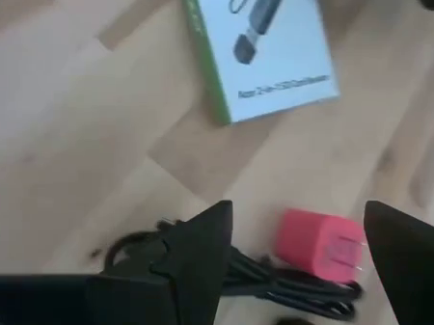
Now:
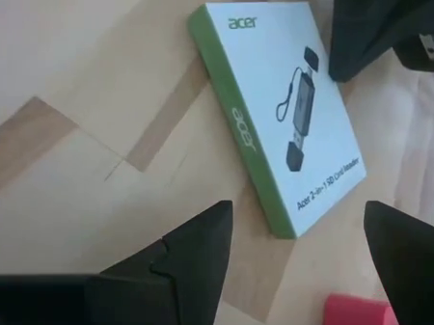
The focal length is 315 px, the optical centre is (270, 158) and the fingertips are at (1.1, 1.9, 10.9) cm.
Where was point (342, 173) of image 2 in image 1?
[304, 83]
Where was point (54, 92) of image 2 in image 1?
out of view
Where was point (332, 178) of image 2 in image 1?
[289, 84]
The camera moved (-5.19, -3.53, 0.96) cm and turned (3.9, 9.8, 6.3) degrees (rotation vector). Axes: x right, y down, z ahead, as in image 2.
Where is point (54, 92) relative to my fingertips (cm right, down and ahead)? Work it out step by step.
In image 1: out of view, so can't triangulate
Estimated depth ≈ 10.4 cm
Right of the camera = (x - centre x) * depth / focal length = (54 - 270) * 10.4 / 315 = -7.1 cm
Down from the camera = (y - centre y) * depth / focal length = (92 - 158) * 10.4 / 315 = -2.2 cm
Offset = (right, down, depth) - fingertips = (-7.1, -2.2, 10.4) - (1.1, 1.9, 10.9) = (-8.2, -4.1, -0.5) cm
Between the fingers? no
